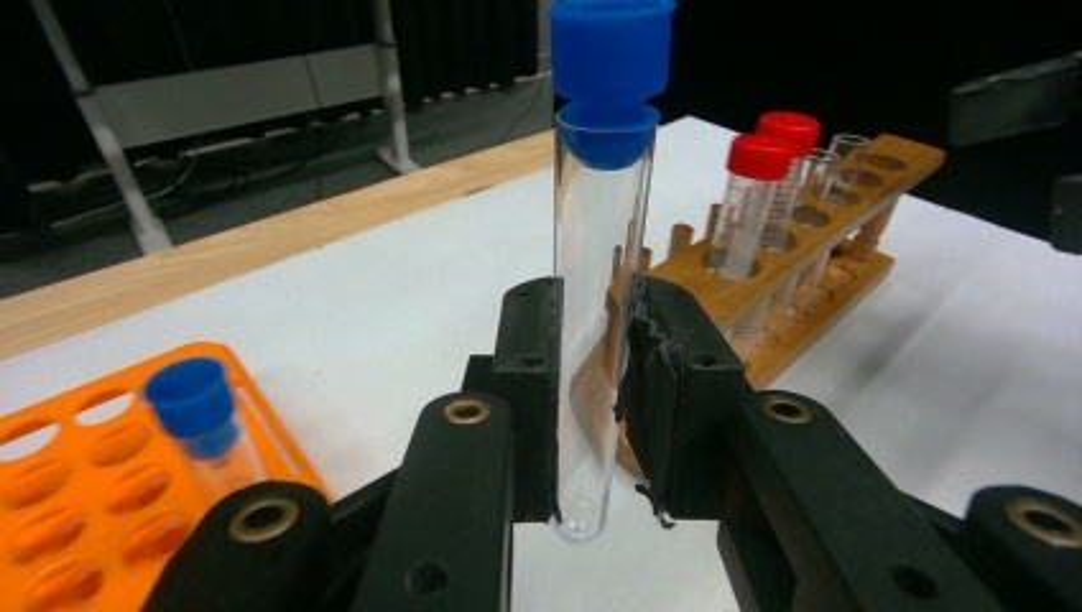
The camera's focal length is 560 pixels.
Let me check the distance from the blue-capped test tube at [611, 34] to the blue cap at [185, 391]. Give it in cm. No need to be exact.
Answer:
11 cm
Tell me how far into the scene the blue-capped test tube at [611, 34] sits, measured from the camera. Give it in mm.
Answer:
53 mm
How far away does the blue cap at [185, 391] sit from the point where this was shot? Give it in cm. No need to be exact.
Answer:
12 cm
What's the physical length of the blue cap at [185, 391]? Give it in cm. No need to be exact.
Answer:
2 cm
